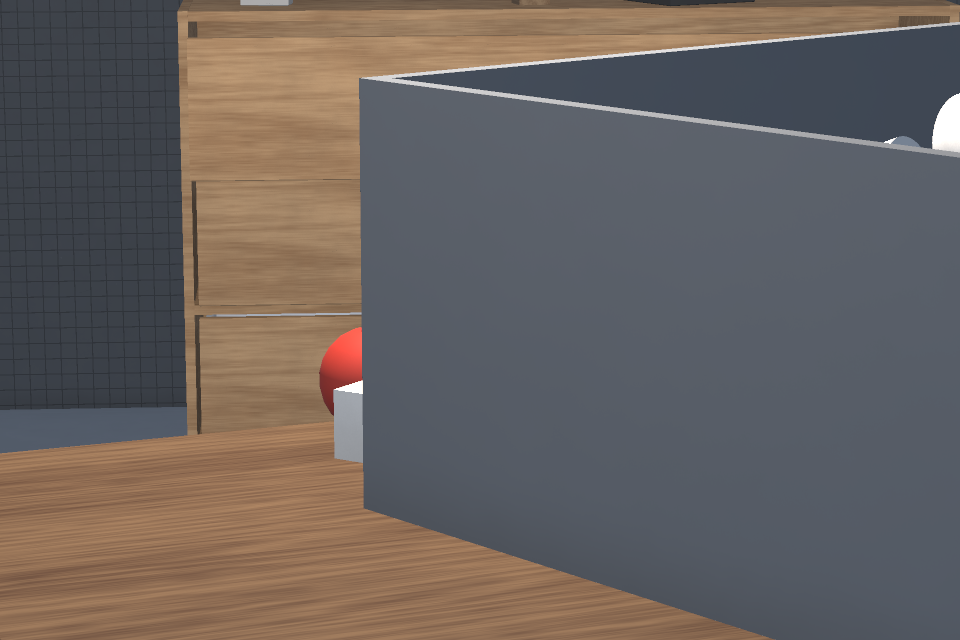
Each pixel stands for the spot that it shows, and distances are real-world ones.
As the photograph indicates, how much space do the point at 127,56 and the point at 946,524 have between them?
3.533 m

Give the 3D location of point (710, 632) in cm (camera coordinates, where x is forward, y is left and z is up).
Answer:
(120.1, -10.1, -13.6)

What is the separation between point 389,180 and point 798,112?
1.007 feet

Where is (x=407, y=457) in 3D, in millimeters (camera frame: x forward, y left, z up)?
(1371, 36, -68)

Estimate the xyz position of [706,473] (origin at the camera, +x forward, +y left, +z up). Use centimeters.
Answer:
(121.0, -10.0, -6.7)

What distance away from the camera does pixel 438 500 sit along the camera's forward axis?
4.450 feet

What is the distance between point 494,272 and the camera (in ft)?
4.270

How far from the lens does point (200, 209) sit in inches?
115.86

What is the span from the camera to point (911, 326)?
1109 millimetres

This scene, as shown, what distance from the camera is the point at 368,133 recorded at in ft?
4.464

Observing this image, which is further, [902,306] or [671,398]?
[671,398]

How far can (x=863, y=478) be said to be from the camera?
1.139 meters

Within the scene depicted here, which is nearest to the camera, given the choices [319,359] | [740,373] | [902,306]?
[902,306]

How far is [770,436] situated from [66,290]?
3.508 m

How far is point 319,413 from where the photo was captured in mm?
2995

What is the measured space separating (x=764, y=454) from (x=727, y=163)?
0.126 m

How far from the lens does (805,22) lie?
126.52 inches

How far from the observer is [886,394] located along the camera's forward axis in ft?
3.687

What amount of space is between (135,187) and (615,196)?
3.394 metres

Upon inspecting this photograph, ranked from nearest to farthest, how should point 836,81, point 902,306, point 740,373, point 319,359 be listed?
point 902,306 < point 740,373 < point 836,81 < point 319,359

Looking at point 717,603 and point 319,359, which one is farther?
point 319,359

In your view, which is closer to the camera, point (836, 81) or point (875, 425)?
point (875, 425)
